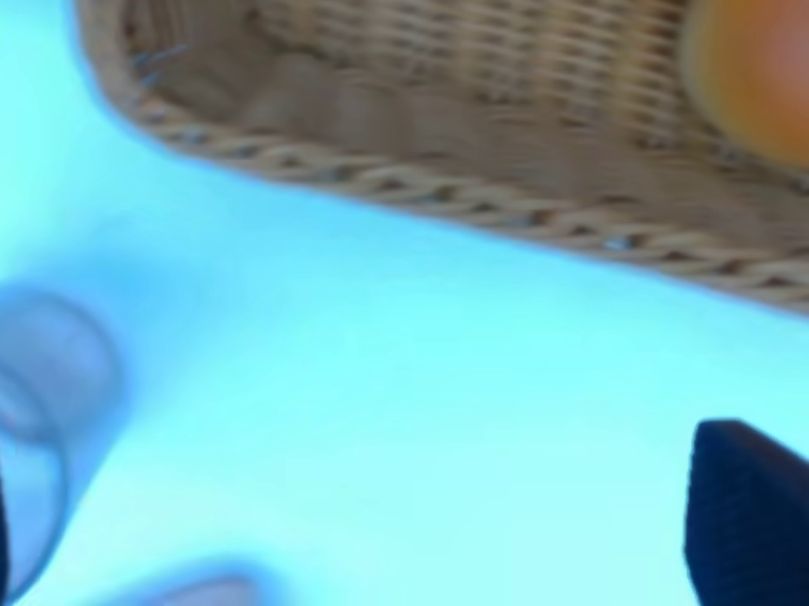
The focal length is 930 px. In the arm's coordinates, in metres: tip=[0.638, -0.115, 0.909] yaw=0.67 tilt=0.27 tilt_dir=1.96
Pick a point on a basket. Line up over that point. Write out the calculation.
Basket: at (439, 33)
Where the gripper would land: (281, 259)
Error right in the image: about 0.047 m
Error up in the image: about 0.071 m
Image right, in the arm's axes = (cos(yaw), sin(yaw)) = (cos(0.67), sin(0.67)) = (0.784, 0.621)
Image up, in the arm's axes = (-sin(yaw), cos(yaw)) = (-0.621, 0.784)
Move = error right * image right + error up * image up = 0.047 * (0.784, 0.621) + 0.071 * (-0.621, 0.784) = (-0.007, 0.085) m
Goal = tip + move = (0.638, -0.115) + (-0.007, 0.085) = (0.631, -0.030) m
Length of the move = sqrt((-0.007)^2 + 0.085^2) = 0.085 m
Lined up already (within 0.02 m)? 0.085 >= 0.02, so no
